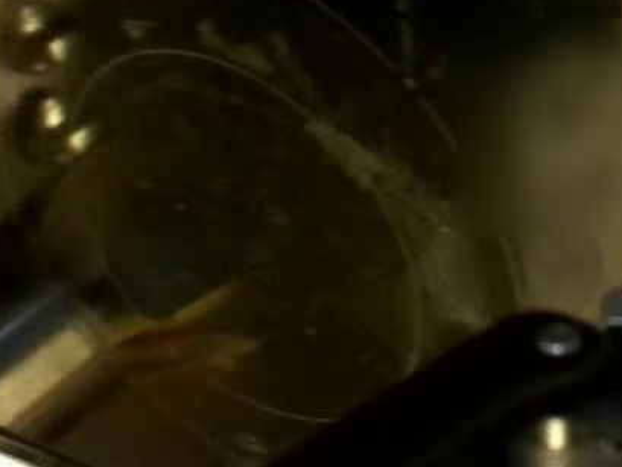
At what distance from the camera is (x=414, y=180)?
0.345 meters

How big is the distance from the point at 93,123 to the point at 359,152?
0.436 feet

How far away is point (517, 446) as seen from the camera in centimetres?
10.9

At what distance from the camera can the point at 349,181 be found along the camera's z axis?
366 mm

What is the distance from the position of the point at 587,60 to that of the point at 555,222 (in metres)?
0.056

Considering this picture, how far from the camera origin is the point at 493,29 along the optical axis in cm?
29.5

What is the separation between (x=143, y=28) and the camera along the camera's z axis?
1.295 ft

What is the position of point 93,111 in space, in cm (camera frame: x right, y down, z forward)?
(-7.9, -4.6, 44.1)

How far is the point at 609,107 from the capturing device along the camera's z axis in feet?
0.936

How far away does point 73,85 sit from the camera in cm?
44.0

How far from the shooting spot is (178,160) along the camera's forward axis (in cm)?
42.2

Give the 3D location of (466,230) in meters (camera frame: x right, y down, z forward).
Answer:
(0.048, -0.001, 0.342)

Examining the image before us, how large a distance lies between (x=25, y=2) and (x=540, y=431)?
0.360 metres

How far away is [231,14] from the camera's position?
361 mm

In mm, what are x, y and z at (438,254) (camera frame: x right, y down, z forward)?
(41, 7, 356)
